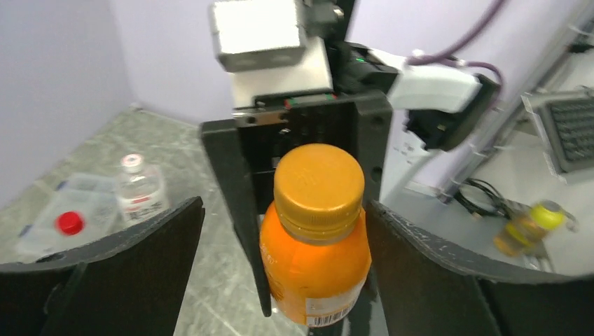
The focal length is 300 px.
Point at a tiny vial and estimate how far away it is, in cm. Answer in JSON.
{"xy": [140, 187], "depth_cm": 53.1}
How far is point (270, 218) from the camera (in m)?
0.16
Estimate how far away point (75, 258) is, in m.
0.07
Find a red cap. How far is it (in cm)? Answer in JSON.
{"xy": [71, 222], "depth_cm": 41.7}
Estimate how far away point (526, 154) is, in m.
1.00
